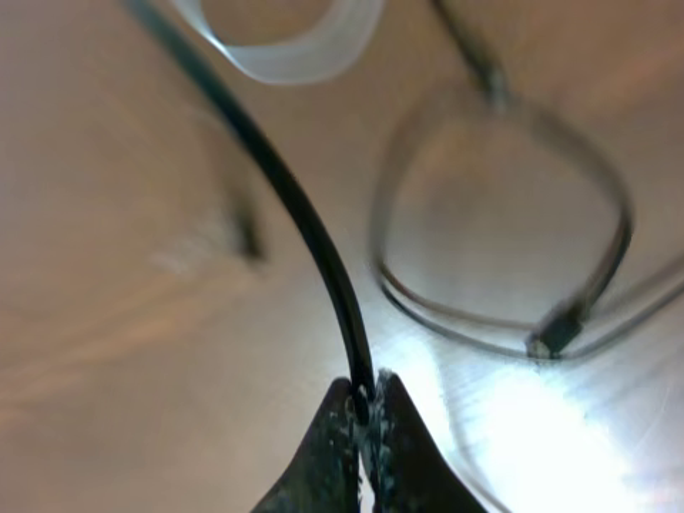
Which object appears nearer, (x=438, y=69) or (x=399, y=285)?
(x=438, y=69)

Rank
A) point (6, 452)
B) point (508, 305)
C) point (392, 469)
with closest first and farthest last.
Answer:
point (392, 469) < point (508, 305) < point (6, 452)

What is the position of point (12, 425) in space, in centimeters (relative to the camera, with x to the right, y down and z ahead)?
(-26.3, 13.5, 37.3)

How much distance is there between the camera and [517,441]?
0.274m

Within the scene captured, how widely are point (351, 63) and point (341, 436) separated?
18.3cm

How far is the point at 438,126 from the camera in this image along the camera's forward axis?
213 mm

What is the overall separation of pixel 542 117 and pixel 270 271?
0.525ft

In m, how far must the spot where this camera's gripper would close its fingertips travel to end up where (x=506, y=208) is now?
0.159

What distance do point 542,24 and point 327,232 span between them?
0.137 m

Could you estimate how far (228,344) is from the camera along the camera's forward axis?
292mm

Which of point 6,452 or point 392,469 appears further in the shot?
point 6,452

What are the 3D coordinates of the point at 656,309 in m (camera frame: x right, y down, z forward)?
(0.157, 0.027, 0.225)

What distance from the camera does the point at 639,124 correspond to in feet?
0.639

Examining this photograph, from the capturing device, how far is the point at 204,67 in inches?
8.89

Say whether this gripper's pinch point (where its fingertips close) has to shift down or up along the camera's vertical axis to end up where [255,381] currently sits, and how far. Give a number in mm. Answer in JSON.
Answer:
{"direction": "down", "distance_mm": 46}

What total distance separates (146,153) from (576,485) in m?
0.318

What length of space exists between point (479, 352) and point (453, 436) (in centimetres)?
6.4

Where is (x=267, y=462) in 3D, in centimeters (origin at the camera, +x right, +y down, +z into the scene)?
(-5.3, 14.6, 32.8)

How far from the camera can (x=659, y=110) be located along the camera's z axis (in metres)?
0.191

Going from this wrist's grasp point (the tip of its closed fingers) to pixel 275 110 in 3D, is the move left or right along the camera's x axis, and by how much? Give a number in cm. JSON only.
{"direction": "left", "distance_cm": 3.4}

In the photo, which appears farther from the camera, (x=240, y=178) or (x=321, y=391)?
(x=321, y=391)

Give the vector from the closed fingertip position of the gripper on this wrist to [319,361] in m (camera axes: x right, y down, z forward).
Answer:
(-0.015, 0.029, 0.187)

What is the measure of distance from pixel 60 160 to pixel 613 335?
317mm

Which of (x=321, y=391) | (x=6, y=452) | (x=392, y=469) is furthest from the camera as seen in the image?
(x=6, y=452)

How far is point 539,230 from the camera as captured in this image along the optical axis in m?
0.222

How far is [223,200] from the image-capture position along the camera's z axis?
0.829ft

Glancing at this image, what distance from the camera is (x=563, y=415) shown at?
26.0 cm
